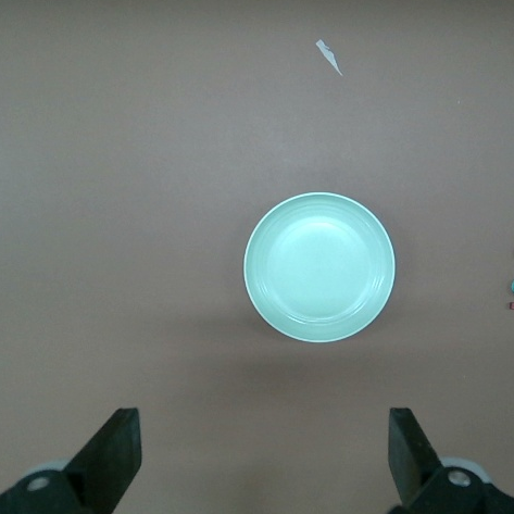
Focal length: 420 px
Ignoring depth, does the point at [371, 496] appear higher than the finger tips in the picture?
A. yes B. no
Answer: B. no
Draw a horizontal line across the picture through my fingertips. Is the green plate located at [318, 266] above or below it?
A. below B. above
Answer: B. above
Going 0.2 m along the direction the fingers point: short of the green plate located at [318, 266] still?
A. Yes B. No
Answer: A. Yes
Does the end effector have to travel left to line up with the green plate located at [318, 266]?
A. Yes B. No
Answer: B. No
